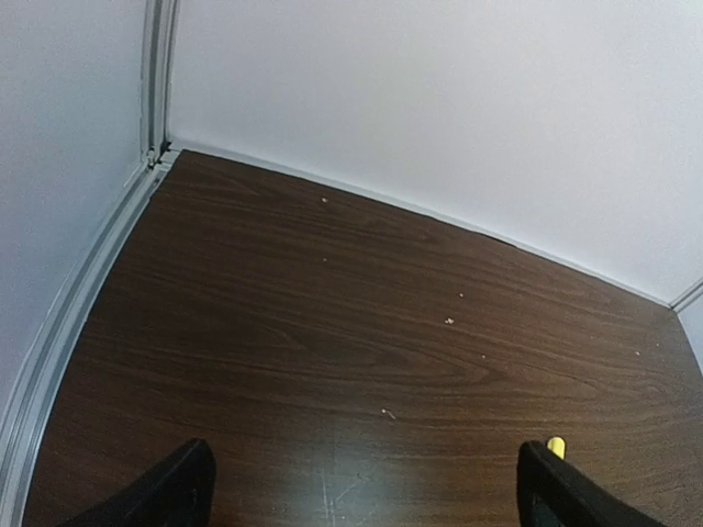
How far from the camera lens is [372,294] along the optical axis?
1.290 ft

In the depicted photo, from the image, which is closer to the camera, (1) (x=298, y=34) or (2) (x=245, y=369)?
(2) (x=245, y=369)

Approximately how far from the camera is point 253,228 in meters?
0.389

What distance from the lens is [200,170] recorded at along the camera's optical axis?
0.416 meters

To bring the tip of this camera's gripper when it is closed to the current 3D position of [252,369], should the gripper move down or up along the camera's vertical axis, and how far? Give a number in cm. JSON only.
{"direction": "down", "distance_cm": 2.7}

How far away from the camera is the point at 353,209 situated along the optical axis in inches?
18.41

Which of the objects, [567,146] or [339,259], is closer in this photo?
[339,259]

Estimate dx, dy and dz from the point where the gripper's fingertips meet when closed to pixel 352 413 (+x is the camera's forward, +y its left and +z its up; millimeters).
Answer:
(209, 9, -66)

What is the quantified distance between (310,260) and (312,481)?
0.222 metres

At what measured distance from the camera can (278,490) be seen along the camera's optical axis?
0.241 m

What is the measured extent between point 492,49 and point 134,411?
1.675 feet

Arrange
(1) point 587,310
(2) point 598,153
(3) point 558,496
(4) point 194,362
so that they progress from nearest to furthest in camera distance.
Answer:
(3) point 558,496
(4) point 194,362
(2) point 598,153
(1) point 587,310

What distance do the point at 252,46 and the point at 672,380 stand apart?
884mm

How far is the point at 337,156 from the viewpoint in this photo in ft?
1.590

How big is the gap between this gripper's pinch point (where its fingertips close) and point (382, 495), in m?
0.213

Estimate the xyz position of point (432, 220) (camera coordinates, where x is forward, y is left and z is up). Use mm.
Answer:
(516, -101, 77)

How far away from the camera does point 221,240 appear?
365mm

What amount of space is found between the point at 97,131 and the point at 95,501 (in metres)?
0.336

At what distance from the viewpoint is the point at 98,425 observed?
0.216m

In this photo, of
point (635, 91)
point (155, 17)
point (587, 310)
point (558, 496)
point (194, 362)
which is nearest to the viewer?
point (558, 496)

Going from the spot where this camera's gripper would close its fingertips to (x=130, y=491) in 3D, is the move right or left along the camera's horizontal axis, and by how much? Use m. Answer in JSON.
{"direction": "left", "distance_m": 0.052}

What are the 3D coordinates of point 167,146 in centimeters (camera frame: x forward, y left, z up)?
(44.7, 27.0, 17.8)

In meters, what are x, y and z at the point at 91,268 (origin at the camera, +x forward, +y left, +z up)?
(0.290, 0.258, 0.006)

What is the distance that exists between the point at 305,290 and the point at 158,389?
0.171m

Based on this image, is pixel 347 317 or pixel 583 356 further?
pixel 583 356

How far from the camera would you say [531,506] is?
0.083m

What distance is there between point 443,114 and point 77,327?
1.521 feet
